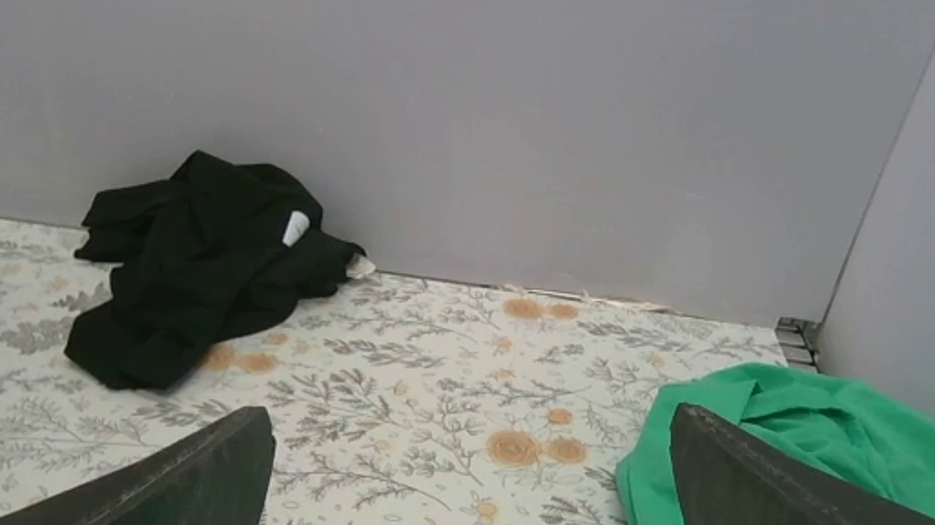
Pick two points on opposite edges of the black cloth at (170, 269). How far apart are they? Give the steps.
Real size ≈ 24.2 cm
Endpoints: (73, 326), (306, 191)
Size in the image = √((306 - 73)² + (326 - 191)²) = 269 px
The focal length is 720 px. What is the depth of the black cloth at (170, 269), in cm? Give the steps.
Depth = focal length · real size / size in the image = 720 · 24.2 / 269 = 64.8 cm
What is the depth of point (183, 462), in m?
0.108
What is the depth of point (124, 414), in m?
0.519
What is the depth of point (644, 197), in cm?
69.7
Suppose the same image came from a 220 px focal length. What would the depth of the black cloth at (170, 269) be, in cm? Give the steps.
Depth = focal length · real size / size in the image = 220 · 24.2 / 269 = 19.8 cm
